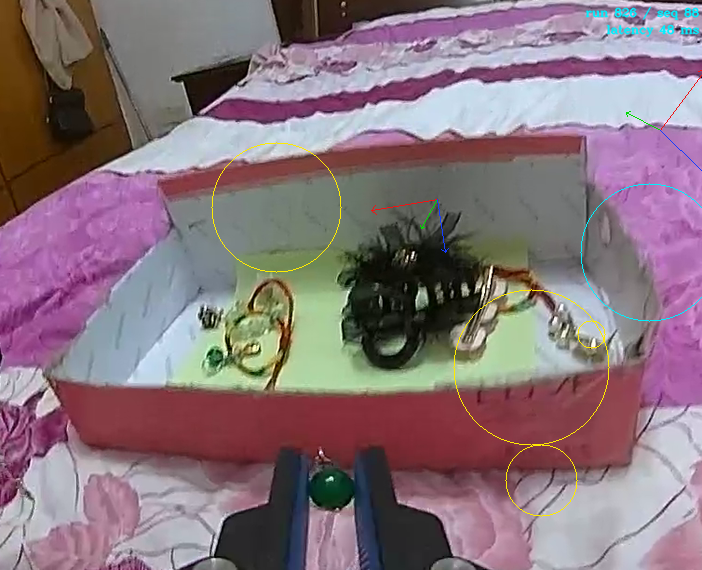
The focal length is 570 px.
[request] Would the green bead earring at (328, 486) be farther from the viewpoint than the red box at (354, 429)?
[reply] no
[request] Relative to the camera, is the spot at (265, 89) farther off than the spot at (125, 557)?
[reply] yes
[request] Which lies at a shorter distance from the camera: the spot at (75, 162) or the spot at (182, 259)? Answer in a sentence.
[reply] The spot at (75, 162) and the spot at (182, 259) differ in depth, and the closer of them is the spot at (182, 259).
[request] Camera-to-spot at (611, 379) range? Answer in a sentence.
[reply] The spot at (611, 379) sits 18.1 cm from the camera.
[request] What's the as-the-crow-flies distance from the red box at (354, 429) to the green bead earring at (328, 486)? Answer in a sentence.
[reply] The 3D distance between the red box at (354, 429) and the green bead earring at (328, 486) comes to 9.6 cm.
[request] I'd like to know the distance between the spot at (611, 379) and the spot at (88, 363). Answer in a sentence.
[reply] The direct distance between the spot at (611, 379) and the spot at (88, 363) works out to 25.6 cm.
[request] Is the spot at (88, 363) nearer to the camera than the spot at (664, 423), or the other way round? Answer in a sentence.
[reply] Between the spot at (88, 363) and the spot at (664, 423), the nearer to the camera turns out to be the spot at (664, 423).
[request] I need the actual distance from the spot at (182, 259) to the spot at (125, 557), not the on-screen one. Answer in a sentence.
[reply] The spot at (182, 259) and the spot at (125, 557) are 22.6 cm apart.
